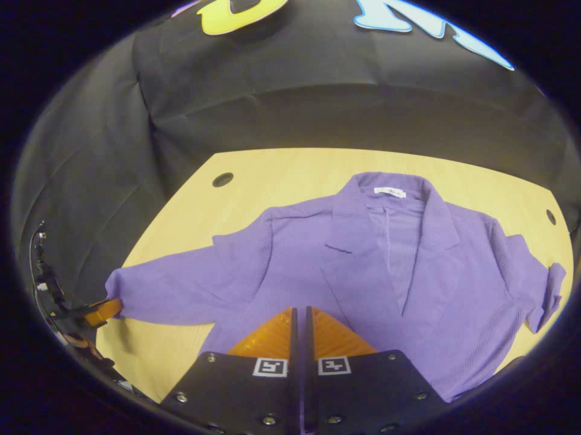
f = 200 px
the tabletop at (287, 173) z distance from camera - 0.42 meters
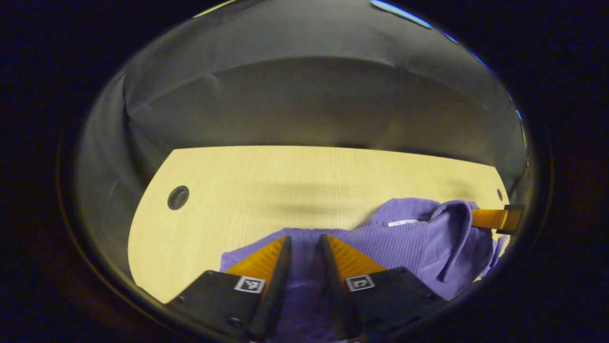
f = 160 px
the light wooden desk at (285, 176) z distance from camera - 0.25 meters
